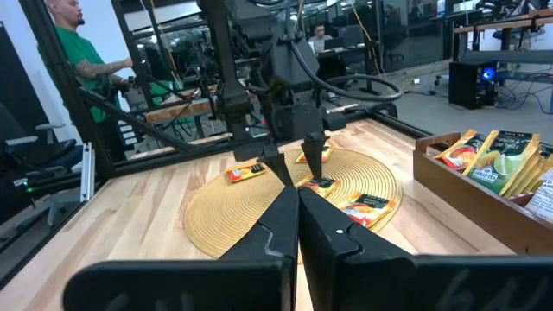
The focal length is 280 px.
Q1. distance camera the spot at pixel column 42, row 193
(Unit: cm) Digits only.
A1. 75.1

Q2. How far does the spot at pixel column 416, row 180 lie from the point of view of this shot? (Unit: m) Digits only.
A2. 0.447

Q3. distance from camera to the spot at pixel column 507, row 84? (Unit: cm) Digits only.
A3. 320.0

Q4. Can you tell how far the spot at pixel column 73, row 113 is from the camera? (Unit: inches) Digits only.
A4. 26.4

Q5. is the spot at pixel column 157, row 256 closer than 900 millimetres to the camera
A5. Yes

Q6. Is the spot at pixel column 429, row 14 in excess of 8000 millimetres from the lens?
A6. No

